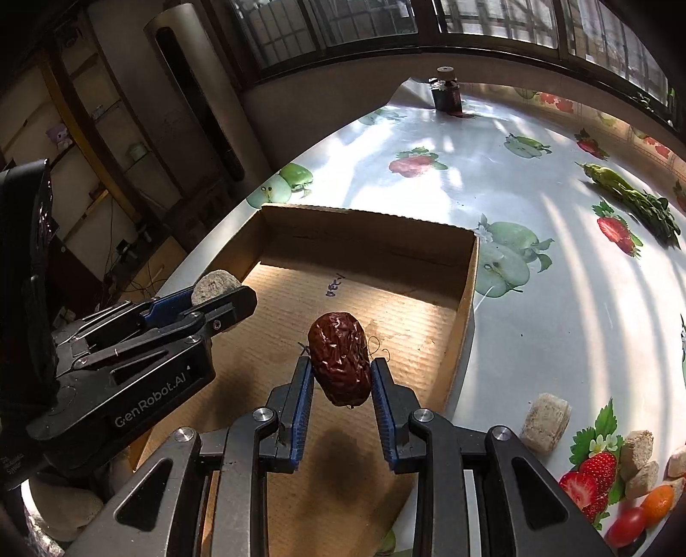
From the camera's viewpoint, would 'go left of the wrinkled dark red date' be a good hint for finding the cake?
Yes
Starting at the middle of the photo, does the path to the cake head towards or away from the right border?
Away from
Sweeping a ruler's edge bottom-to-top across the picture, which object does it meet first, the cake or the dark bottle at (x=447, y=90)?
The cake
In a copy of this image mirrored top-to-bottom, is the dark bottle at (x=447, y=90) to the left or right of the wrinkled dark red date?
Right
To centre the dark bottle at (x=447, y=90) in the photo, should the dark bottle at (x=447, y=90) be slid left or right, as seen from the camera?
Left
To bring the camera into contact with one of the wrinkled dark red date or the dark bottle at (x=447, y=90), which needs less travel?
The wrinkled dark red date
